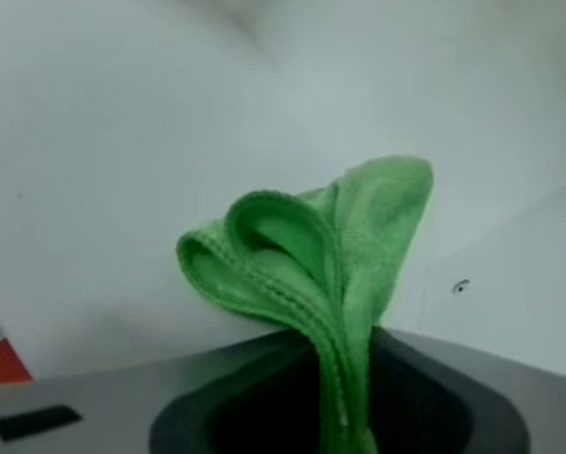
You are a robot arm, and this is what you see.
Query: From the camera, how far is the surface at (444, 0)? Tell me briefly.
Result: In this image, the depth of the surface at (444, 0) is roughly 15.6 cm.
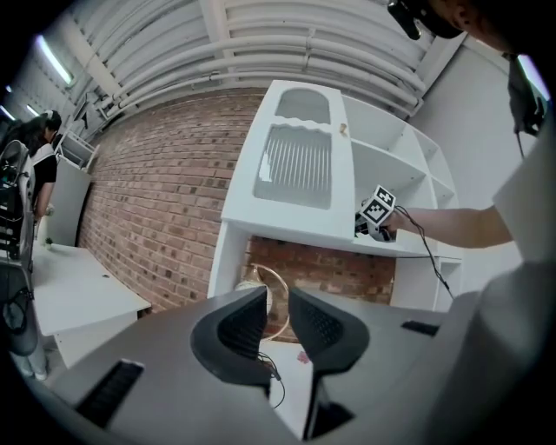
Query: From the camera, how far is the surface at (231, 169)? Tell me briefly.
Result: In this image, the depth of the surface at (231, 169) is roughly 68.1 cm.
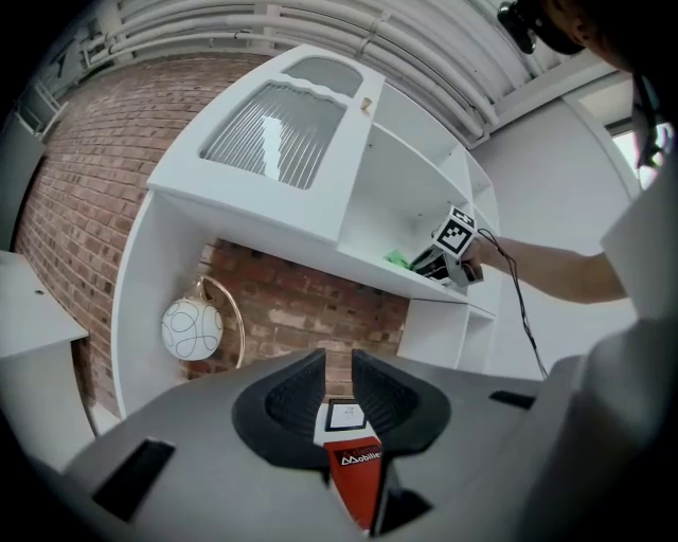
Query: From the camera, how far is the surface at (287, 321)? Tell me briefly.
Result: In this image, the depth of the surface at (287, 321) is roughly 49.3 cm.
